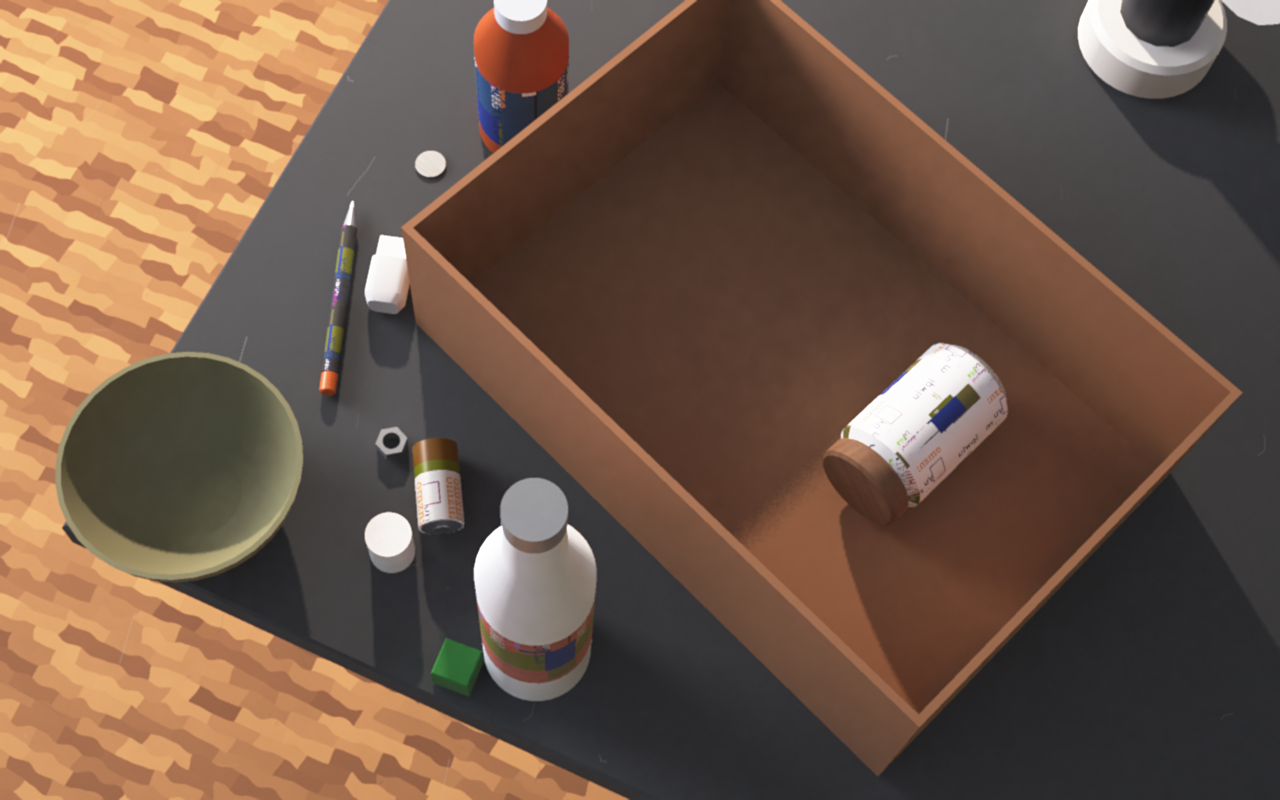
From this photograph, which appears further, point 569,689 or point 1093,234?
point 1093,234

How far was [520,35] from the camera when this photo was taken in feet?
3.35

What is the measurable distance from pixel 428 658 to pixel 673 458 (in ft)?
0.60

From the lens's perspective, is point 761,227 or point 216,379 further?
point 761,227

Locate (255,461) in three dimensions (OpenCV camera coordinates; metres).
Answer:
(-0.222, 0.036, 1.030)

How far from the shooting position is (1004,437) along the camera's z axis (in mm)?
1063

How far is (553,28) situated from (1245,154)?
1.511 ft

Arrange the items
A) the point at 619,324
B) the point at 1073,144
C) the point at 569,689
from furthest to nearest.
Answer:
the point at 1073,144
the point at 619,324
the point at 569,689

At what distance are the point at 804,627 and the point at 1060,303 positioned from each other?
0.852ft

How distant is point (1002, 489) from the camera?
1.05 meters

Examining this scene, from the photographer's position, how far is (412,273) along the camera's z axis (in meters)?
1.01

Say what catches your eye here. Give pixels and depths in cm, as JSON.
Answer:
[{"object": "pen", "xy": [339, 305], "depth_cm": 106.9}, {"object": "cap", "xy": [390, 542], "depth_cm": 99.0}]

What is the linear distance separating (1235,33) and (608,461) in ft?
1.79

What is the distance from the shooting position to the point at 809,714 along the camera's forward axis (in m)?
0.99

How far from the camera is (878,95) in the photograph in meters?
1.02

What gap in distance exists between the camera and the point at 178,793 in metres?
1.83

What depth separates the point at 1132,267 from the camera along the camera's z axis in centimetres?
111.6

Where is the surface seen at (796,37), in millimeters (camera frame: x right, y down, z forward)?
(92, -212, 1043)
